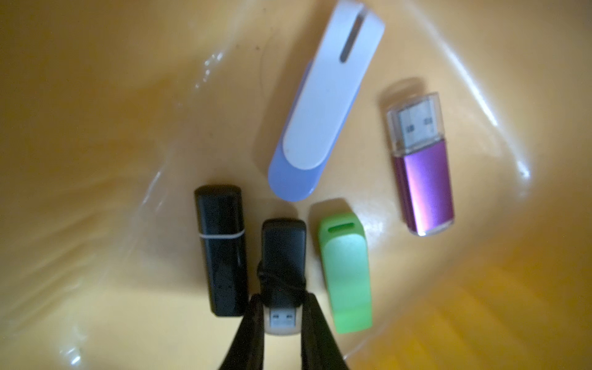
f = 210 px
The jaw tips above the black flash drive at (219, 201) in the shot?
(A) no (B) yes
(A) no

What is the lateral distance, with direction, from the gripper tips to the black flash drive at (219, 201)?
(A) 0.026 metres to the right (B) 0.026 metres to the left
(B) 0.026 metres to the left

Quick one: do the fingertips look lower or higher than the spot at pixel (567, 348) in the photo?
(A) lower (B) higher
(B) higher

